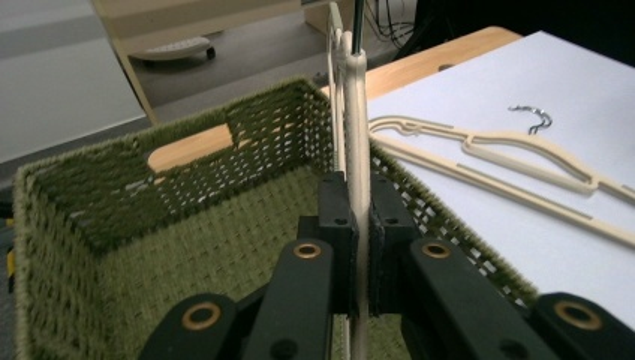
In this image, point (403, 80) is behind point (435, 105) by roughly 86 millimetres.
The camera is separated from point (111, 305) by 296 millimetres.
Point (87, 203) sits 292 millimetres from the camera.
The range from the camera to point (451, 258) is 69 millimetres.
